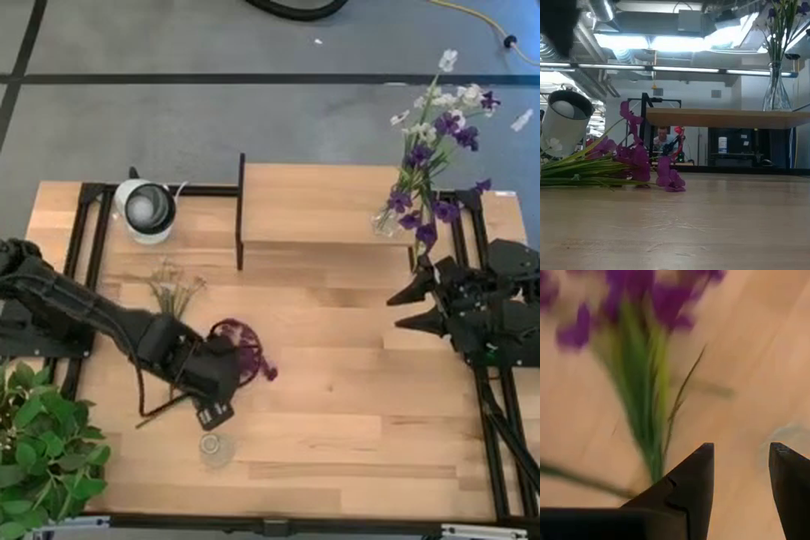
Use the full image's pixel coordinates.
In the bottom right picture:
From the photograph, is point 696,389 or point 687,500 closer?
point 687,500

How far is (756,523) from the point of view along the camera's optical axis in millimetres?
254

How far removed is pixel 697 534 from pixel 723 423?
17.4 centimetres

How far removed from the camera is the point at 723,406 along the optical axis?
23.9cm

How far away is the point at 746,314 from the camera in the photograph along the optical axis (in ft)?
0.752

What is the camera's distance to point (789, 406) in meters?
0.241

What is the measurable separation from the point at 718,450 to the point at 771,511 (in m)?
0.086

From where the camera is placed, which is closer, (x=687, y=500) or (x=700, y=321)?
(x=687, y=500)

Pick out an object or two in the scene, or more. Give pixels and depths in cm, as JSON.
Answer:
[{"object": "flowers", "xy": [641, 348], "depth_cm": 23.0}]

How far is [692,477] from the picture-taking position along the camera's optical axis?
73mm

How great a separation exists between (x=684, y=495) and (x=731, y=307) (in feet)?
0.662

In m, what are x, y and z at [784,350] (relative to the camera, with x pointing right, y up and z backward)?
(0.100, 0.051, -0.234)

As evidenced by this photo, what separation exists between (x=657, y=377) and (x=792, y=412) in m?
0.131

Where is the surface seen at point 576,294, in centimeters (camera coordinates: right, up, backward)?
(-7.8, 8.8, -22.3)

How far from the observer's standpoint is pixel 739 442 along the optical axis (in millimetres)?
243

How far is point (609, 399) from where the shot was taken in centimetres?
23.4

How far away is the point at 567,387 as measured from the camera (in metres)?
0.231
